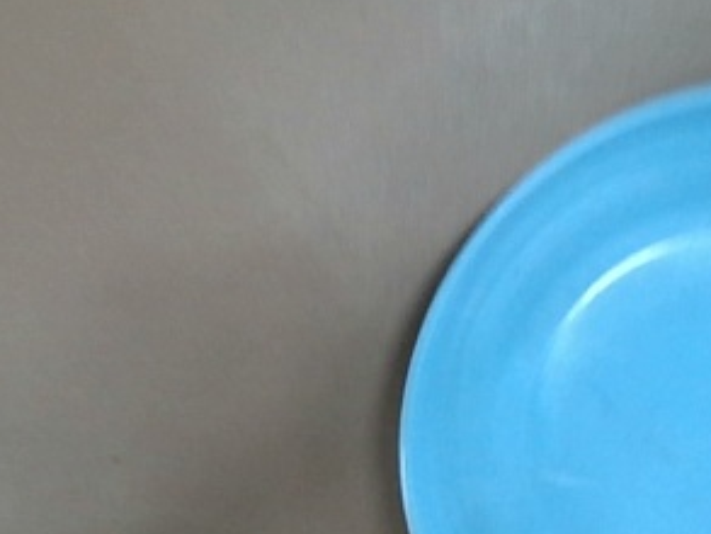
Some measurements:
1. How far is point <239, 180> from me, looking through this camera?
About 0.277 metres from the camera.
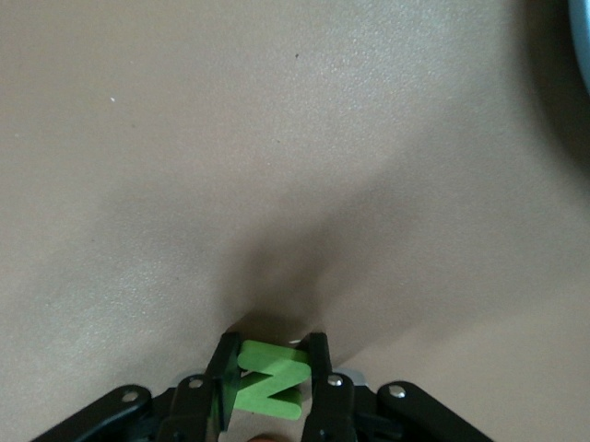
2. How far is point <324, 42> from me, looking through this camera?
About 0.135 metres from the camera.
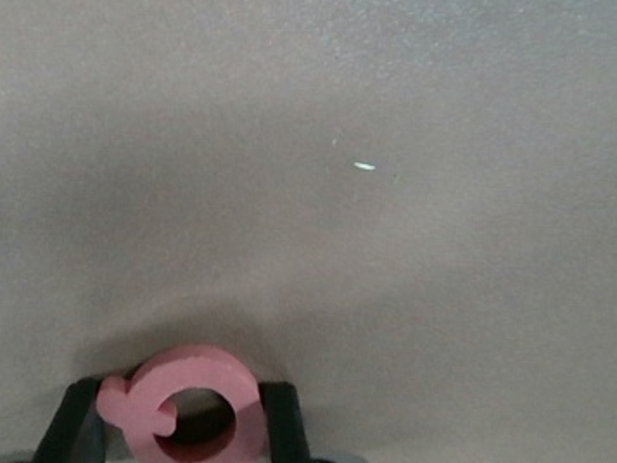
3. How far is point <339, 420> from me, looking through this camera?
About 0.161 metres from the camera.
